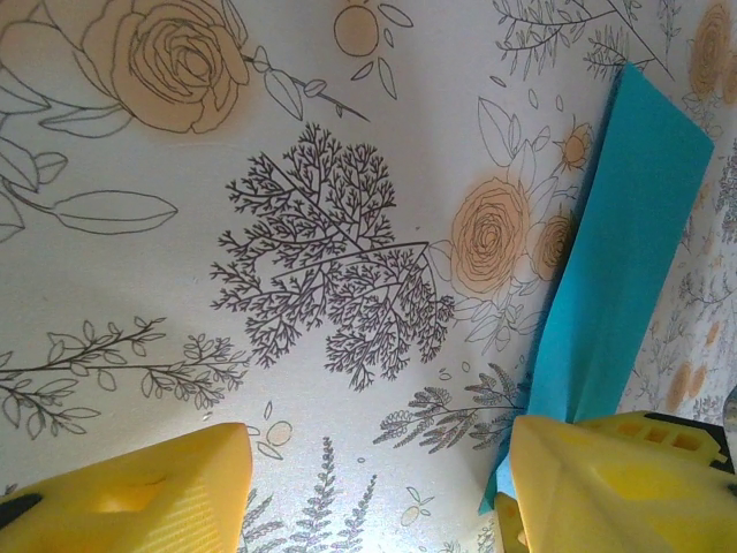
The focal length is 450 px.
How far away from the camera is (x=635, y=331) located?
23.8 cm

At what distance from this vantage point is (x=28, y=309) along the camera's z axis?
0.079 meters

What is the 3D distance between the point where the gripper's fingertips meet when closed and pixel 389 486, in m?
0.068

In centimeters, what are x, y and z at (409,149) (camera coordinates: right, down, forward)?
(1.0, -3.5, 12.2)

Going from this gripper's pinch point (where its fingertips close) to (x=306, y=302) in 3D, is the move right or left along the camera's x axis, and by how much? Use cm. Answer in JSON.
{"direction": "left", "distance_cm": 1.8}

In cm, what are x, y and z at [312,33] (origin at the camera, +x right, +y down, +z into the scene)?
(-1.3, -5.4, 9.8)

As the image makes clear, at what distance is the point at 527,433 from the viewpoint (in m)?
0.083

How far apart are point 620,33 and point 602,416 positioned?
0.183 metres

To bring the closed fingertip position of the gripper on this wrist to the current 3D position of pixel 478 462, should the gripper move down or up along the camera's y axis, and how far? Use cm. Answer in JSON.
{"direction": "down", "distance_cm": 4.1}

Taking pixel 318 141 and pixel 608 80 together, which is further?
pixel 608 80

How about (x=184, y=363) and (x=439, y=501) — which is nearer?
(x=184, y=363)

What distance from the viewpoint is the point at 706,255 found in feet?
0.940

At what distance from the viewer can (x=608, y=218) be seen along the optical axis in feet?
0.628

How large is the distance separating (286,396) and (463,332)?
2.63 inches

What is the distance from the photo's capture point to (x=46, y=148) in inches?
2.97

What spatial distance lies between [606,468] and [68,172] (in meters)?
0.103

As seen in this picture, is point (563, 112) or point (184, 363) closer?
point (184, 363)

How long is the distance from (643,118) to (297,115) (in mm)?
164

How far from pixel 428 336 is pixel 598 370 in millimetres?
123

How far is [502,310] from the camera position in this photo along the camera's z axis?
6.52 inches

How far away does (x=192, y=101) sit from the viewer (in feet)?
0.287

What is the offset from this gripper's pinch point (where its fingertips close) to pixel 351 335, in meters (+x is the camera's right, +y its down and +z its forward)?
(-0.008, -0.018, 0.032)

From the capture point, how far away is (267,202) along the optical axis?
101mm

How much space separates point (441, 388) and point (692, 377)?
0.919ft

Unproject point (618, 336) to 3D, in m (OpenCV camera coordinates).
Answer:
(0.125, 0.030, 0.226)

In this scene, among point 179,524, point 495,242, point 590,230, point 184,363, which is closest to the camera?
point 179,524

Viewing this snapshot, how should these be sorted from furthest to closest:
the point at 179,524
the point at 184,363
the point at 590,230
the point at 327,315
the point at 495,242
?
the point at 590,230, the point at 495,242, the point at 327,315, the point at 184,363, the point at 179,524
